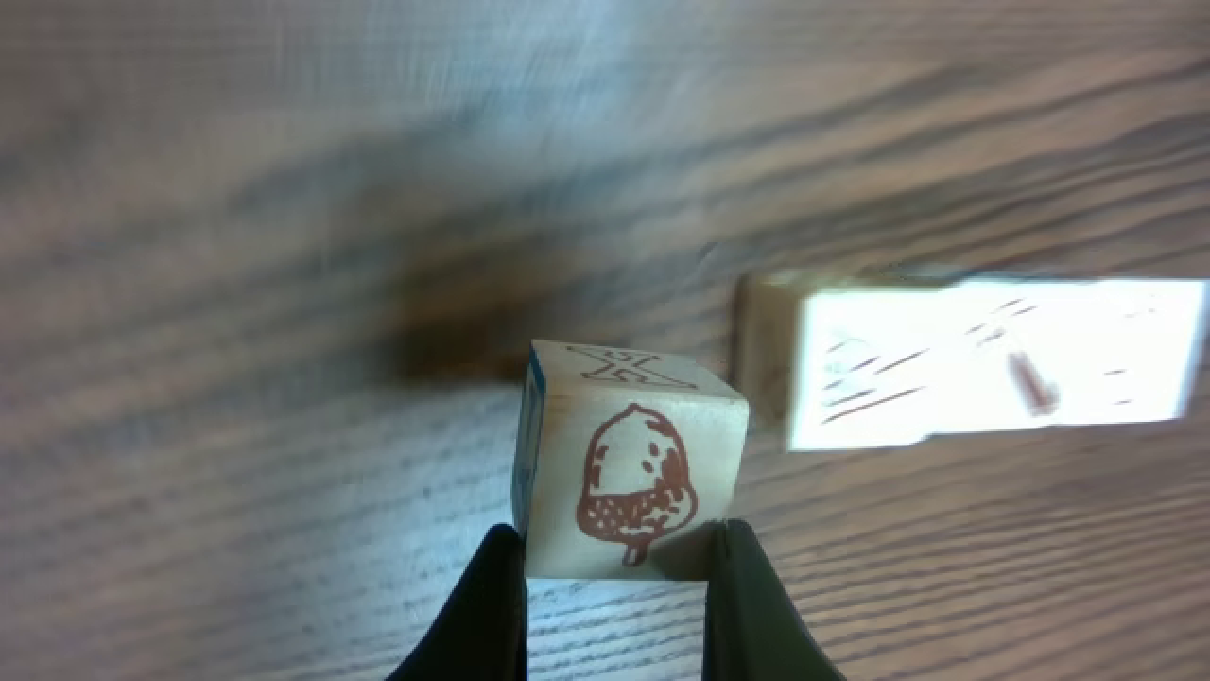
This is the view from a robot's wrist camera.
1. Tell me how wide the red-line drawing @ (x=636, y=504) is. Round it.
around 2 cm
